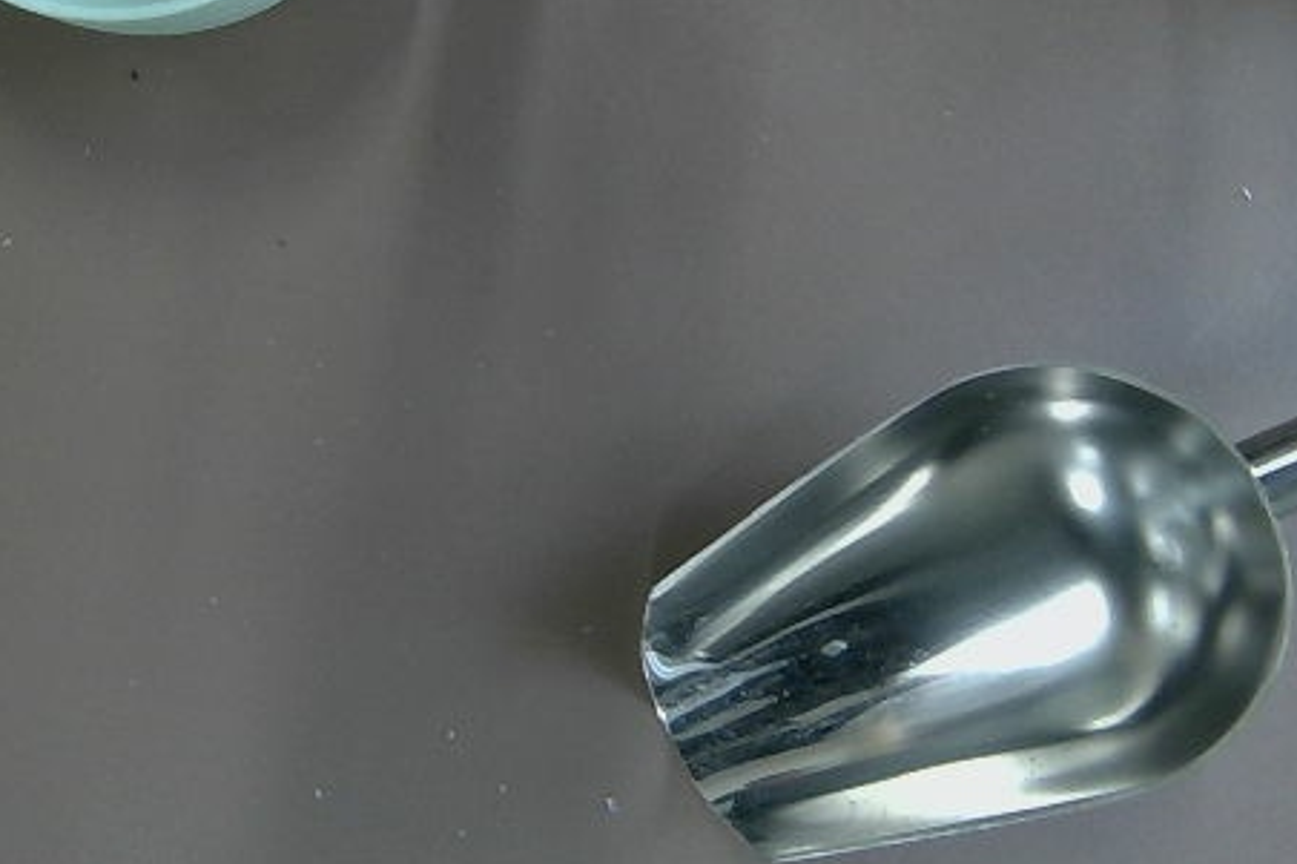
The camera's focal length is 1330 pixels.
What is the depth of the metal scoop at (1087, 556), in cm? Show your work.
Physical size: about 9.6 cm
Endpoints: (1041, 368), (1145, 785)
Size in pixels = sqrt((1145 - 1041)^2 + (785 - 368)^2) = 430 px
Distance = focal length * physical size / size in pixels = 1330 * 9.6 / 430 = 29.7 cm
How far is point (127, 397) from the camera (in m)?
0.360
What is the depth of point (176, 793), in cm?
34.4
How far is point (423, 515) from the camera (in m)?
0.349
